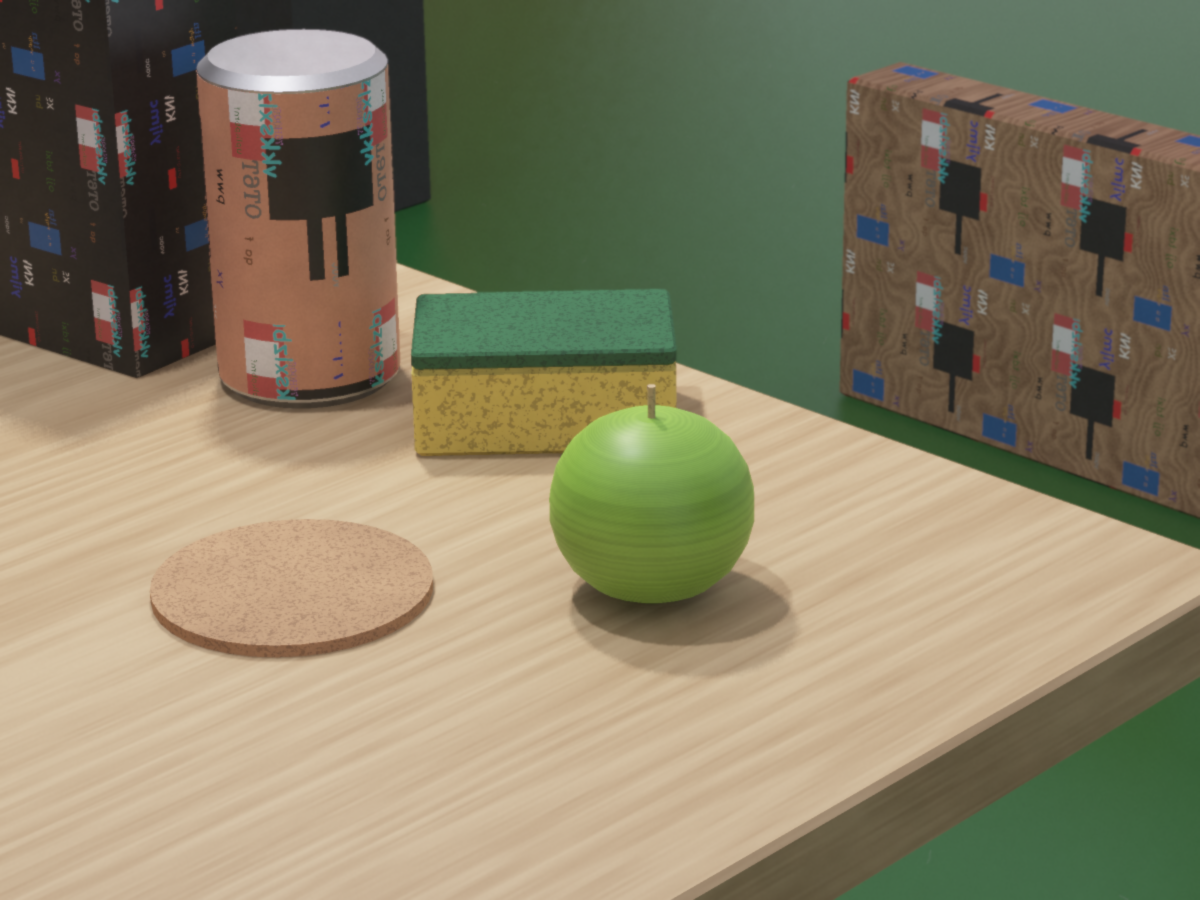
Pixel [150, 807]: less than 10 inches from camera? (yes/no)

no

The can at pixel [300, 216] is how far from the sponge at pixel [534, 366]? Reply in plain English.

About 3.9 inches.

Pixel [150, 807] to the coaster at pixel [291, 588], how far? Reply in plain English.

It's about 4.9 inches.

What's the depth to the coaster at pixel [291, 588]? Reply in plain English.

34.5 inches from the camera.

Checking: how far is the sponge at pixel [534, 366] from my camera right now? Reply in plain English.

About 37.9 inches.

